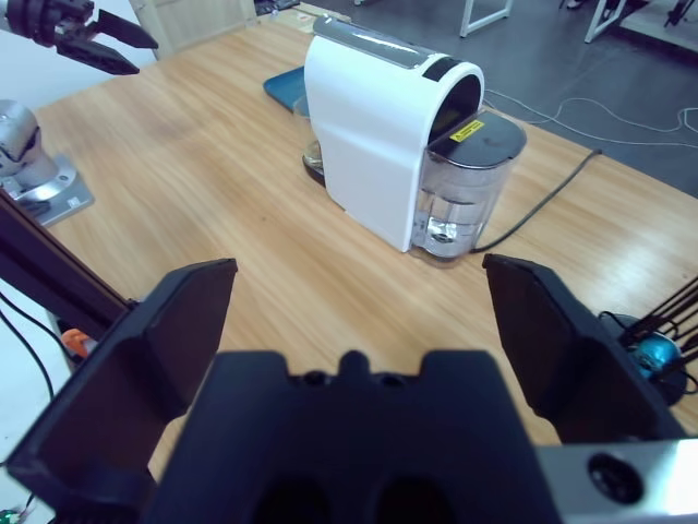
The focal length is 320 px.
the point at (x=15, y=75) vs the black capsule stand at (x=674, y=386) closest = black capsule stand at (x=674, y=386)
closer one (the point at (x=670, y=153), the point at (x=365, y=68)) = point at (x=365, y=68)
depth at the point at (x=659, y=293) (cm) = 41.0
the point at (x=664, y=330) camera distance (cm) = 37.9
